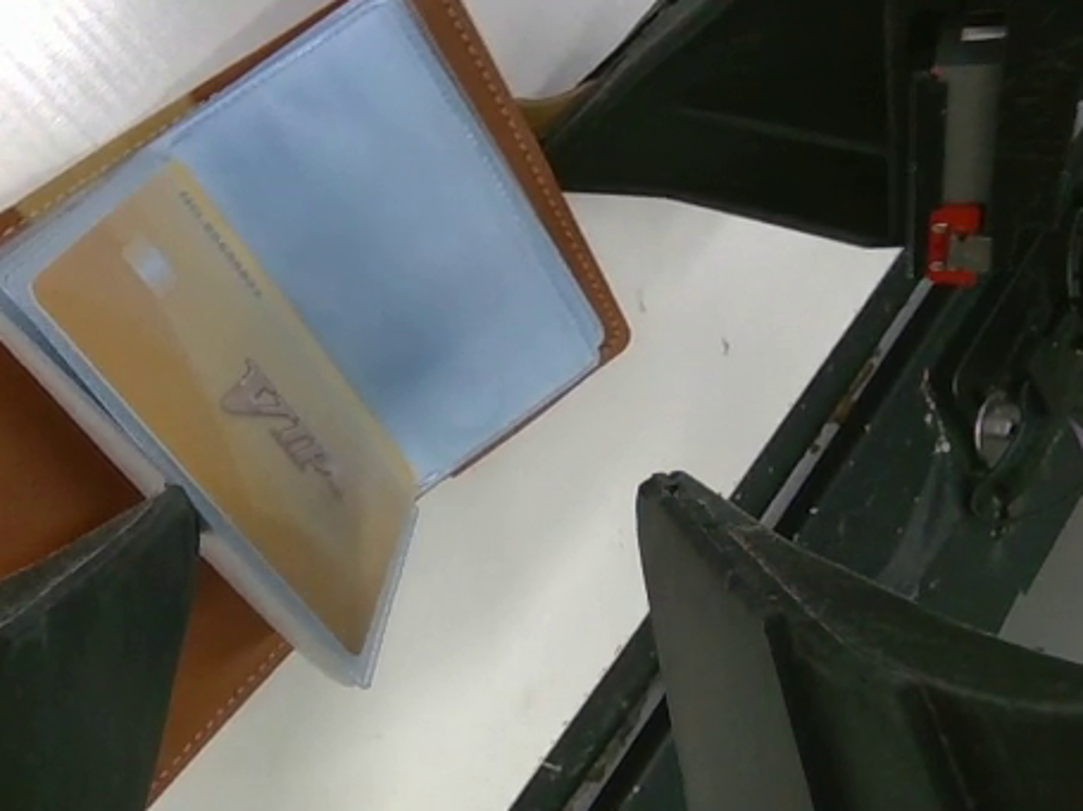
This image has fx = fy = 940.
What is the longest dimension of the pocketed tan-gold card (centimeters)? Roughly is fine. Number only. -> 8
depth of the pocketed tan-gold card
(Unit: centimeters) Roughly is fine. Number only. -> 16
